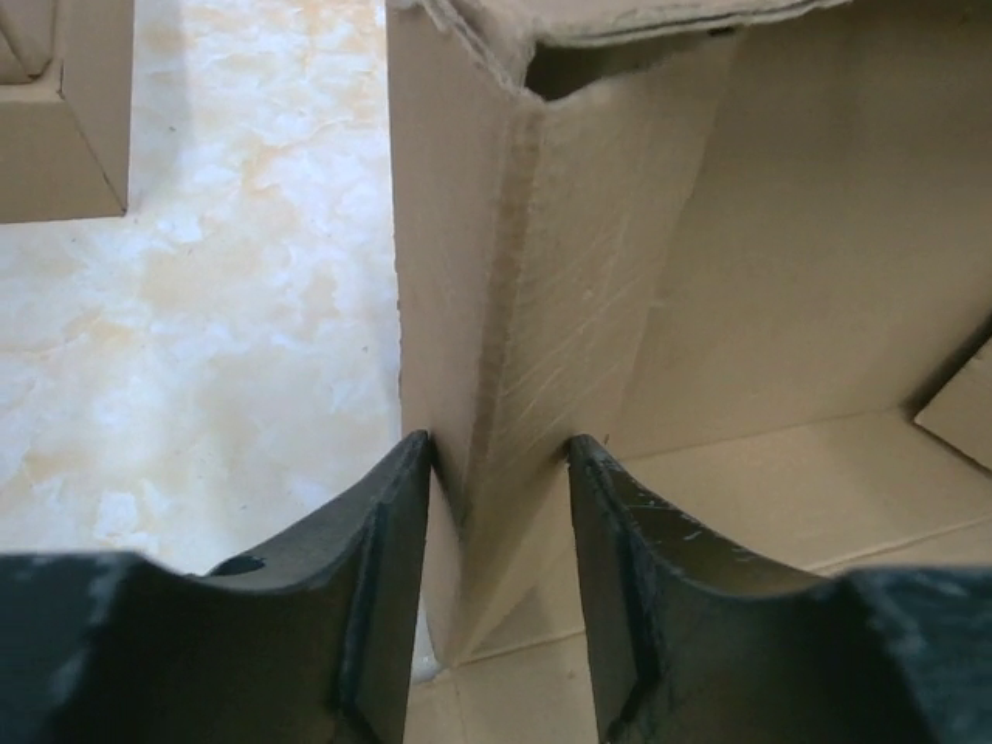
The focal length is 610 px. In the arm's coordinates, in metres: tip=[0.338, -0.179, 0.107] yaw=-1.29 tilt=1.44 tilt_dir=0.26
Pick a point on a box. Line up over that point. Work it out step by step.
Box: pixel (67, 47)
Spot straight below the gripper: (507, 450)
Error right in the picture ≈ -0.172 m
Error up in the picture ≈ 0.169 m
Picture right, in the arm's axes = (cos(yaw), sin(yaw)) = (cos(-1.29), sin(-1.29)) = (0.277, -0.961)
Picture up, in the arm's axes = (-sin(yaw), cos(yaw)) = (0.961, 0.277)
Move = error right × picture right + error up × picture up = -0.172 × (0.277, -0.961) + 0.169 × (0.961, 0.277) = (0.115, 0.212) m
Target = tip + move = (0.338, -0.179) + (0.115, 0.212) = (0.453, 0.033) m
Length of the move = √(0.115² + 0.212²) = 0.241 m
Lined up already (within 0.02 m)? 0.241 ≥ 0.02, so no
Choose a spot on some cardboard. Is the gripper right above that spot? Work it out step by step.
Cardboard: pixel (958, 414)
Spot straight below the gripper: (507, 450)
Error right in the picture ≈ 0.212 m
Error up in the picture ≈ 0.064 m
Picture right, in the arm's axes = (cos(yaw), sin(yaw)) = (cos(-1.29), sin(-1.29)) = (0.277, -0.961)
Picture up, in the arm's axes = (-sin(yaw), cos(yaw)) = (0.961, 0.277)
Move = error right × picture right + error up × picture up = 0.212 × (0.277, -0.961) + 0.064 × (0.961, 0.277) = (0.120, -0.186) m
Target = tip + move = (0.338, -0.179) + (0.120, -0.186) = (0.458, -0.365) m
Length of the move = √(0.120² + (-0.186)²) = 0.221 m
Lined up (within 0.02 m)? 0.221 ≥ 0.02, so no
